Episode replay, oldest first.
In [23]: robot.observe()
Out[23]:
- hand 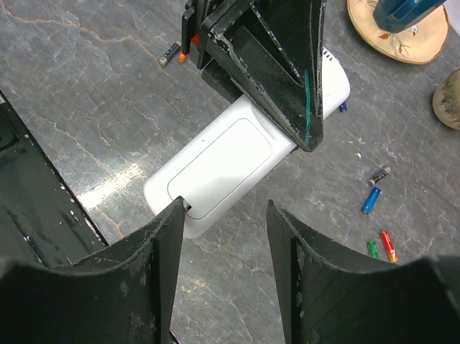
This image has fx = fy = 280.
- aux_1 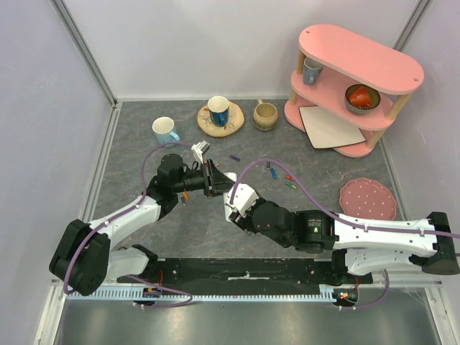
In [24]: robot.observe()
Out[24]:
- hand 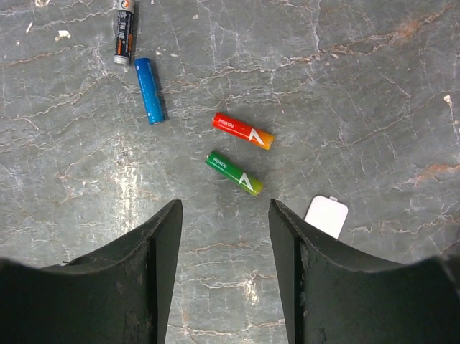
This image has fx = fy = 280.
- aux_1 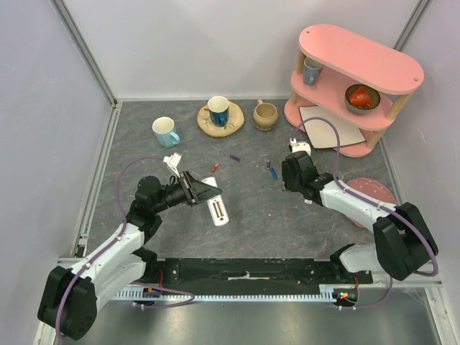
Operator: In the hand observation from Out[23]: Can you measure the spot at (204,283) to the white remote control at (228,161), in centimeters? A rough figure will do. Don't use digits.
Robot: Twenty-three centimetres.
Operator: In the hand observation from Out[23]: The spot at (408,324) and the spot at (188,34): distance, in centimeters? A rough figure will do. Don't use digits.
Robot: Fifteen centimetres.
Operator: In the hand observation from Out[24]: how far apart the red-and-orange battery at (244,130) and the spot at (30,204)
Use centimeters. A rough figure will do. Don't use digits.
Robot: Sixteen centimetres.
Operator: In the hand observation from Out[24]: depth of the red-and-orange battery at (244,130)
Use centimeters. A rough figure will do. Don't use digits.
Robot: Nineteen centimetres.
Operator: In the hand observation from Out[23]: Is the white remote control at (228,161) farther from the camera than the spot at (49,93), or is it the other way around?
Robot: The spot at (49,93).
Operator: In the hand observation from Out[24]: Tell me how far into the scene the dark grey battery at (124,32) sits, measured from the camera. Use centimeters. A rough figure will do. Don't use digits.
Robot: Eighteen centimetres.
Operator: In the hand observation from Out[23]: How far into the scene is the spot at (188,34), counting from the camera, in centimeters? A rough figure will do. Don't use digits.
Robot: Fifteen centimetres.
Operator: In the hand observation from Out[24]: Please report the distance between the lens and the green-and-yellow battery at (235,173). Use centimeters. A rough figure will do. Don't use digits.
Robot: Nineteen centimetres.
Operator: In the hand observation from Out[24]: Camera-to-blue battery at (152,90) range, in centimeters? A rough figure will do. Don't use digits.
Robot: Eighteen centimetres.
